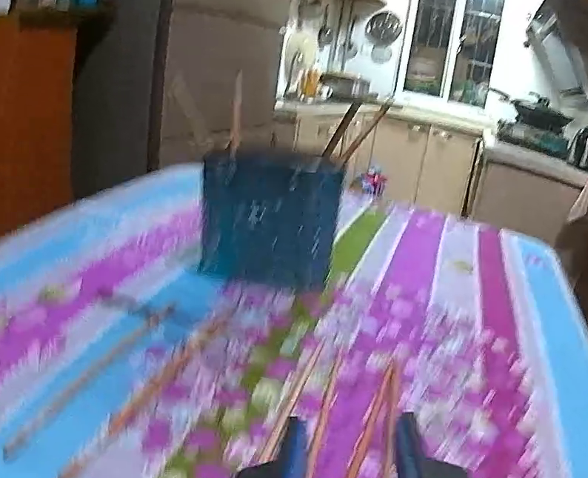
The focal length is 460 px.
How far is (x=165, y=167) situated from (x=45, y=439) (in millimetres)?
953

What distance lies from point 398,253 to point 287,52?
2577mm

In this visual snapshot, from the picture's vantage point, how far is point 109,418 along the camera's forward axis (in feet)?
0.948

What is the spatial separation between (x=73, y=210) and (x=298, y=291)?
44.0 cm

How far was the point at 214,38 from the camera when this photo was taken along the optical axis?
1154 mm

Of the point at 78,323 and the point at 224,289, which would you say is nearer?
the point at 78,323

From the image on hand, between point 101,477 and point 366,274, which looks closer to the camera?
point 101,477

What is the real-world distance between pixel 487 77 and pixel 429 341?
363.3cm

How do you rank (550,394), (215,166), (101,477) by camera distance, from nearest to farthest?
(101,477), (550,394), (215,166)

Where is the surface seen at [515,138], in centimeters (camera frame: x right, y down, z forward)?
(110.6, -55.3, 210.0)

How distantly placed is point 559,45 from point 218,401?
105.79 inches

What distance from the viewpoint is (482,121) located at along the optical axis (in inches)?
129.59

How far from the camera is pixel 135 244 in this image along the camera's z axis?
0.572 meters

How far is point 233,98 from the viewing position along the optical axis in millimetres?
1321

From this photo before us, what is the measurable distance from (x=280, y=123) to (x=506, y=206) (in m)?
1.030

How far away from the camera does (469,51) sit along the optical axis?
3.383m

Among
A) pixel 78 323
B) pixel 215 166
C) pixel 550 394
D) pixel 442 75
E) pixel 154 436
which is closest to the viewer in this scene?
pixel 154 436

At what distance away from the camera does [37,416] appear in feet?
0.915

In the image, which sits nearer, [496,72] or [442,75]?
[496,72]

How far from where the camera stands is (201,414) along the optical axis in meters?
0.303

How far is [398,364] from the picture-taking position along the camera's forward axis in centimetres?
38.0

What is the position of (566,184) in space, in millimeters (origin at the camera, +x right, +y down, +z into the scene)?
(1054, -259, 1561)

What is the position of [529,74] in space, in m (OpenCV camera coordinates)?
(1.767, -1.376, 3.074)
